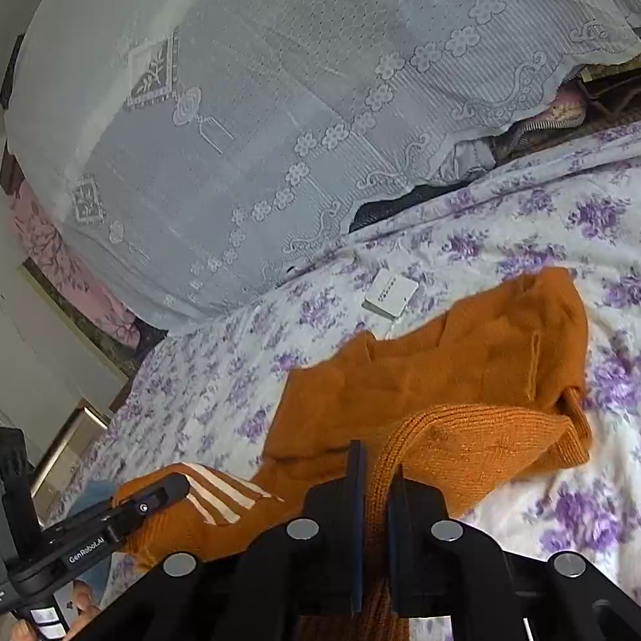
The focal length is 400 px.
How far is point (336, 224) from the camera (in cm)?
72.9
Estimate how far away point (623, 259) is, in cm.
27.7
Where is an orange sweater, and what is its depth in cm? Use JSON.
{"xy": [430, 389], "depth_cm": 31.1}
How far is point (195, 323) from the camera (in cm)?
106.9
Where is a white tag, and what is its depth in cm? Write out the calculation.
Pixel: (390, 290)
Edges: (381, 314), (398, 275)
Size in pixels = √((398 − 381)² + (314 − 275)²) = 43 px
Actual size ≈ 5.3 cm
Distance from the camera = focal length × actual size / size in pixels = 400 × 5.3 / 43 = 49.3 cm
